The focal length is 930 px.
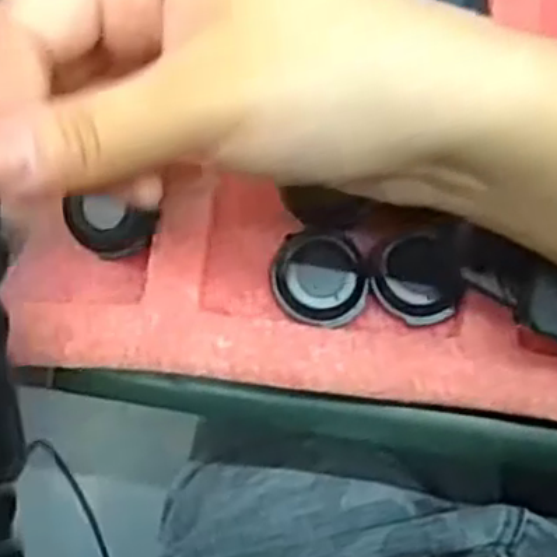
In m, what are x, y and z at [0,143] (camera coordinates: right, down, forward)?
(-0.052, -0.025, 0.171)

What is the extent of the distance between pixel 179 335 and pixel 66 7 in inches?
4.73

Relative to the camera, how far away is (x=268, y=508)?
1.501ft

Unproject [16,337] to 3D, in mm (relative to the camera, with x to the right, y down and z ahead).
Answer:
(-79, 18, 279)

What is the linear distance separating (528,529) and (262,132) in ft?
1.094

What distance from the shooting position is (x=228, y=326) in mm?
281

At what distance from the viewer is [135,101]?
6.97 inches

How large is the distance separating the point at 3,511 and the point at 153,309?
0.290ft

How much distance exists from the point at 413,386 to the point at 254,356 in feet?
0.158

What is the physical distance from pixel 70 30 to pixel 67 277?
12.1cm

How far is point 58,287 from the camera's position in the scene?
11.47 inches

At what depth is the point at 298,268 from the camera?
28.3cm

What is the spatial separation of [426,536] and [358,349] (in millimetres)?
195

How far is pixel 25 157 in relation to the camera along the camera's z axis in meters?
0.173

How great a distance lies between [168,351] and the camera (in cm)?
27.7

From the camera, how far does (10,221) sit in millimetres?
185

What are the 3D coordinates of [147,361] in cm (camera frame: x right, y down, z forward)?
(-3.9, 2.5, 27.8)

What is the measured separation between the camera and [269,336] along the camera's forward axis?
279mm
